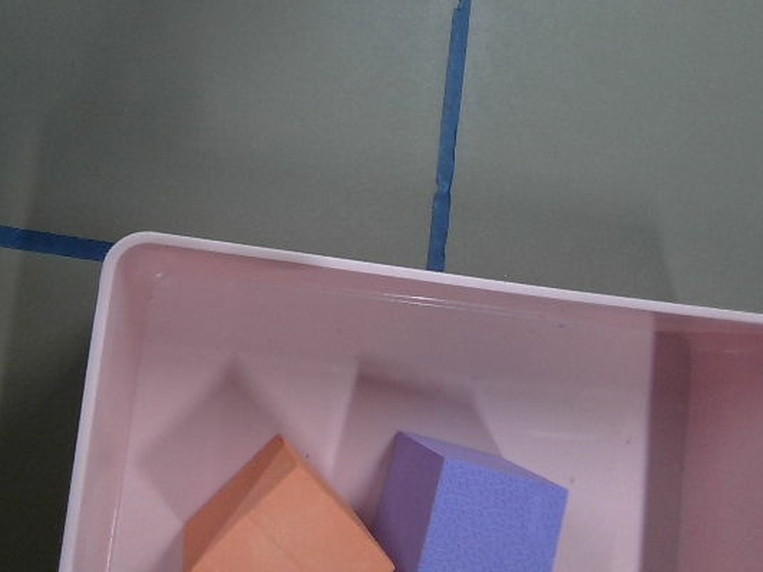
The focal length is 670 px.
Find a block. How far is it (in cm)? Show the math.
Pixel: (458, 511)
Endpoints: (381, 497), (557, 540)
Size in the image = √((557 − 381)² + (540 − 497)²) = 181 px
Real size ≈ 8.4 cm
Distance = focal length × real size ÷ size in the image = 670 × 8.4 ÷ 181 = 31.1 cm
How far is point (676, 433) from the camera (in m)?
0.376
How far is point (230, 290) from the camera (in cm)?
33.6
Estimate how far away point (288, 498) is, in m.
0.275
